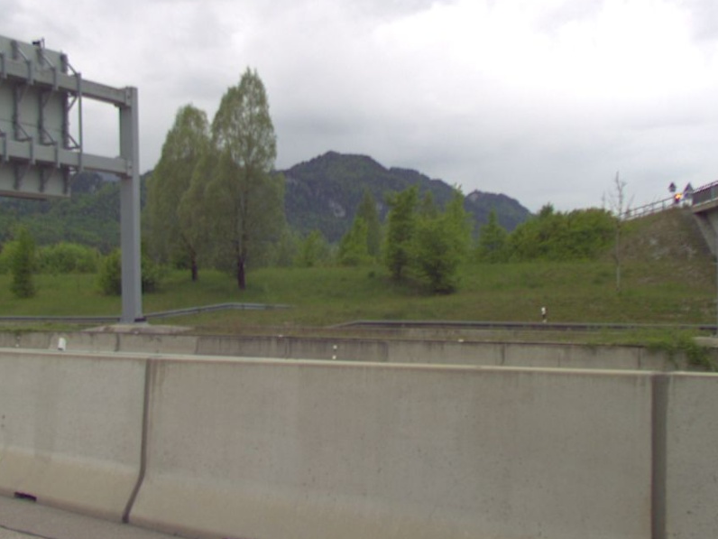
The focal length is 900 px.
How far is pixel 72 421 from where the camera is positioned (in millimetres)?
6731

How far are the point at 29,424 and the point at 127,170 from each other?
2624 centimetres

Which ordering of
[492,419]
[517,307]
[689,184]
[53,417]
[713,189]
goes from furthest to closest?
[689,184] > [713,189] > [517,307] > [53,417] > [492,419]

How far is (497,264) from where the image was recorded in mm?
67821

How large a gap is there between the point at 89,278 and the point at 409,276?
28.5 metres

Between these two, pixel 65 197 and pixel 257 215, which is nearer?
pixel 65 197

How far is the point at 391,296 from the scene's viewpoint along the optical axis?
5925cm

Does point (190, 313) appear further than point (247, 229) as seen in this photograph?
No

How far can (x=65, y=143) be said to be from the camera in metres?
30.1

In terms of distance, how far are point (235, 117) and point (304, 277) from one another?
1300 centimetres

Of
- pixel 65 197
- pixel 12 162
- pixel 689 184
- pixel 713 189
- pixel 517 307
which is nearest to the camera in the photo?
pixel 12 162

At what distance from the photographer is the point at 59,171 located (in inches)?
1183

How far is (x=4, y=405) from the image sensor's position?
729cm

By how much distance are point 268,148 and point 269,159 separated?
167 cm

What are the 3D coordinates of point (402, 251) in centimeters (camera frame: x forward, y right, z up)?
(5973, 271, 115)

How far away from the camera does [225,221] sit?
193ft

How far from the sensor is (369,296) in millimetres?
59311

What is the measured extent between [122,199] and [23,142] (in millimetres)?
5213

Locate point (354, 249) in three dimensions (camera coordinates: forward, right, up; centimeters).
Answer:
(7543, -53, 159)

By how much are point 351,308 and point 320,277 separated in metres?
11.9

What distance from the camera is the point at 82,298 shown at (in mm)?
66410

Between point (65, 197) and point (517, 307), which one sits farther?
point (517, 307)

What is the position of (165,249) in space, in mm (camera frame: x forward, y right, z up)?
(65395, -14331, 1408)
